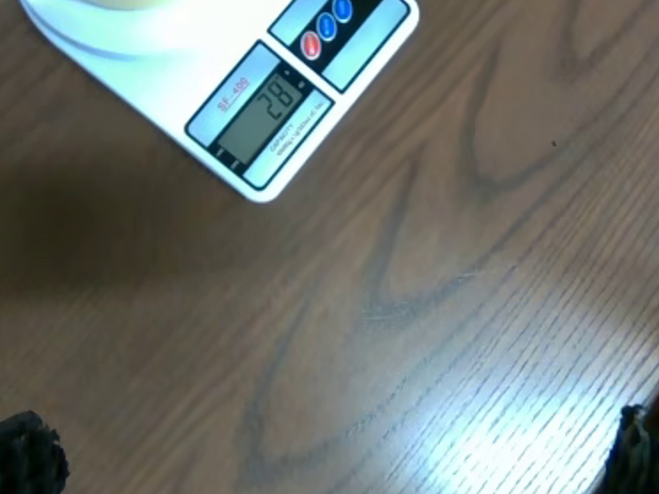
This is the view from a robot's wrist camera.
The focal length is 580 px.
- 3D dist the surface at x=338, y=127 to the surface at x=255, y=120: 0.051 meters
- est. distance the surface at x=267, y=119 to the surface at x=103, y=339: 0.155 meters
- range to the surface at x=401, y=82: 0.347 meters
